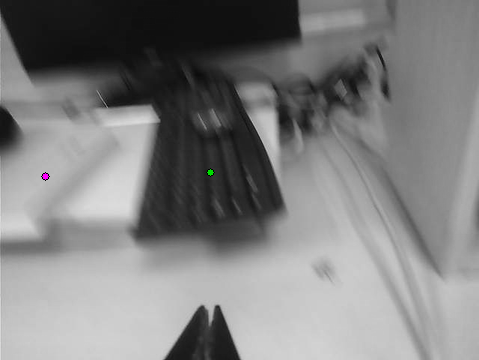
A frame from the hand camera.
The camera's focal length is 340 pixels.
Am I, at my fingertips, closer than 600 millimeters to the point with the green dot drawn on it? yes
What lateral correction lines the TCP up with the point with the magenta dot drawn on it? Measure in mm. left: 256 millimeters
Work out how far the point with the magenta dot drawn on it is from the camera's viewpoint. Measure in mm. 445 millimeters
